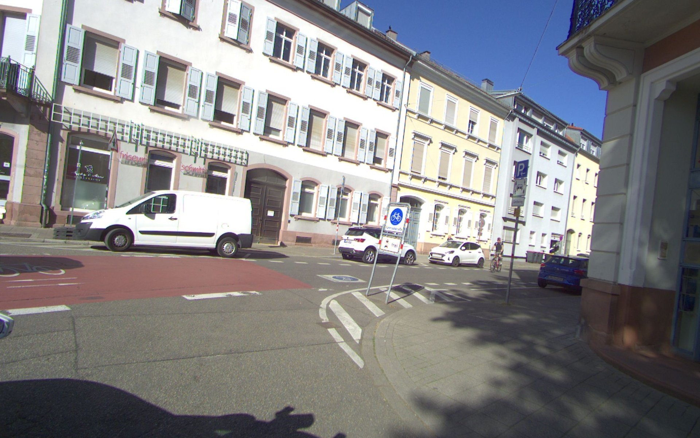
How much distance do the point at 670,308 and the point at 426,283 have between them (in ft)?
24.2

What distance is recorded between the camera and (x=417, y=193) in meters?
24.4

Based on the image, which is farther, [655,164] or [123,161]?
[123,161]

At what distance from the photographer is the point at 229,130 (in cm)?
1654

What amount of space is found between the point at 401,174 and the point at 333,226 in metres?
6.08

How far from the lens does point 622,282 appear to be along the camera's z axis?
495 centimetres

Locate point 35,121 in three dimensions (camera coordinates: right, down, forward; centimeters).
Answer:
(-1092, -356, 1245)

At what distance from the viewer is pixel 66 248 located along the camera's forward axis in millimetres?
9831

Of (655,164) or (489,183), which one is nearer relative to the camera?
(655,164)

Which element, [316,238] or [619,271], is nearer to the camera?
[619,271]

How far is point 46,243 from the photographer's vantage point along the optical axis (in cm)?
1062

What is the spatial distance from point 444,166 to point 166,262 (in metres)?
20.9

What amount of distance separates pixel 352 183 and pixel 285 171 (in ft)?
14.2

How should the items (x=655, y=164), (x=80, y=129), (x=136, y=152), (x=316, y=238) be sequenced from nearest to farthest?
(x=655, y=164) → (x=80, y=129) → (x=136, y=152) → (x=316, y=238)

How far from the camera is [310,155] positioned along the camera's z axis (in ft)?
63.0

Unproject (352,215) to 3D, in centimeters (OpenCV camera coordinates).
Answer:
(6, -72, 2115)

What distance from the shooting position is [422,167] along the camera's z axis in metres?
24.6

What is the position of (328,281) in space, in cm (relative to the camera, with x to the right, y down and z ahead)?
(-61, 136, 955)

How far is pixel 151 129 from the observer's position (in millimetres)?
14602

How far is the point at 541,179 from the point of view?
3548 centimetres

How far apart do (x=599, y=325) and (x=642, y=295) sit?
0.68 meters

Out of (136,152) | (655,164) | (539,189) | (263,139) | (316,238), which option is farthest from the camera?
(539,189)

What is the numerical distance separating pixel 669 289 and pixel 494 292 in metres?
7.11
